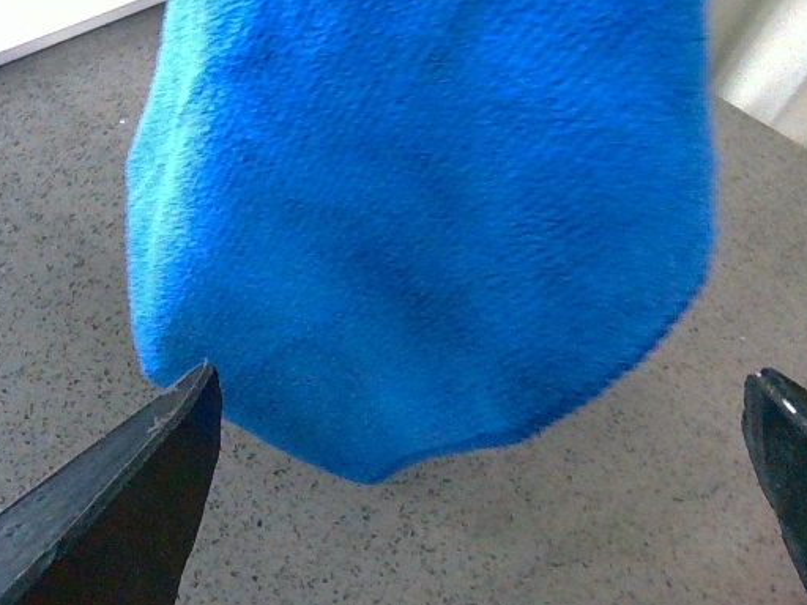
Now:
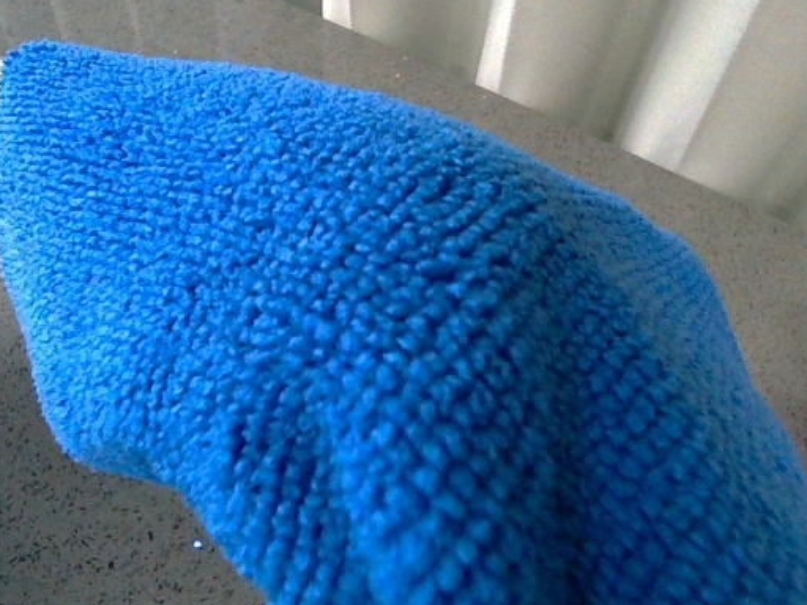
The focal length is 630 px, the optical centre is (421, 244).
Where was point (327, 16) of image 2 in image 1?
out of view
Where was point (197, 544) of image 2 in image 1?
hidden
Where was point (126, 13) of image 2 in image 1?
out of view
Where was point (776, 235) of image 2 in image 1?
out of view
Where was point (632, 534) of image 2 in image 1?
on the gripper
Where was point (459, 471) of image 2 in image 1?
on the gripper
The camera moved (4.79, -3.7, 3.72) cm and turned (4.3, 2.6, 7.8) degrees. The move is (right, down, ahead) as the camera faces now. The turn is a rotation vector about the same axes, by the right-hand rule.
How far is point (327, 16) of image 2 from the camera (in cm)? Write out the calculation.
Same point in image 1: out of view, so can't triangulate
Estimated depth ≈ 59.6 cm
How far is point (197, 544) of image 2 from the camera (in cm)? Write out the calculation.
Same point in image 1: hidden, so can't triangulate
Estimated depth ≈ 27.4 cm
